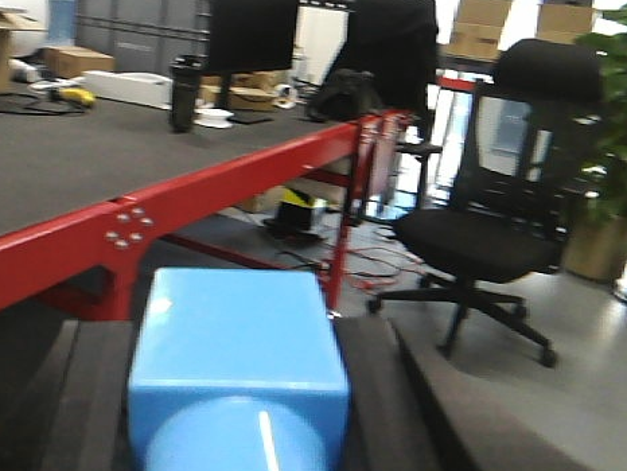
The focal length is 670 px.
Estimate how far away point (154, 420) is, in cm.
9.2
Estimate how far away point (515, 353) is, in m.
3.08
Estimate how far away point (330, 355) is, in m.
0.10
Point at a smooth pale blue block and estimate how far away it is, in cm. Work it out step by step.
Location: (224, 331)
Edges: (133, 364), (343, 369)
Size in the image = √((343 − 133)² + (369 − 364)²) = 210 px
Real size ≈ 3.0 cm
Depth = focal length × real size ÷ size in the image = 670 × 3.0 ÷ 210 = 9.6 cm
